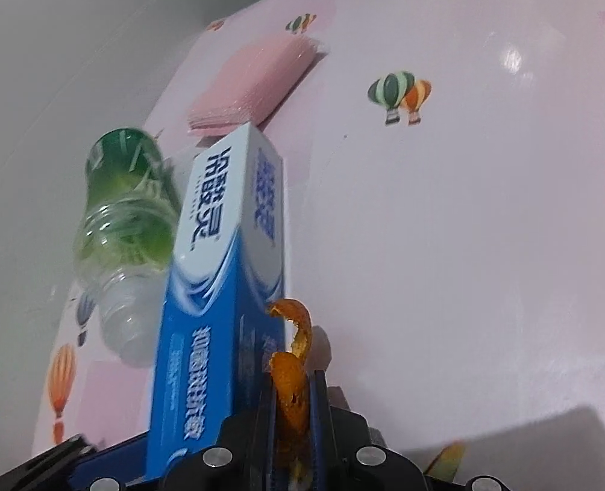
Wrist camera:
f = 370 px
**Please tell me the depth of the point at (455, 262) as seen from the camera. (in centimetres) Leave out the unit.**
13.6

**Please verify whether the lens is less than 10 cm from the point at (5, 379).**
No.

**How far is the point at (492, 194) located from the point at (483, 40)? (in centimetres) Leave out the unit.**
12.4

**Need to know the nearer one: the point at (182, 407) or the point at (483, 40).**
point at (182, 407)

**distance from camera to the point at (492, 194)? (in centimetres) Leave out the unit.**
14.0

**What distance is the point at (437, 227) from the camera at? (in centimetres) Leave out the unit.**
14.8

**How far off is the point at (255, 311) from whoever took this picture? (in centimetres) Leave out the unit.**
14.7

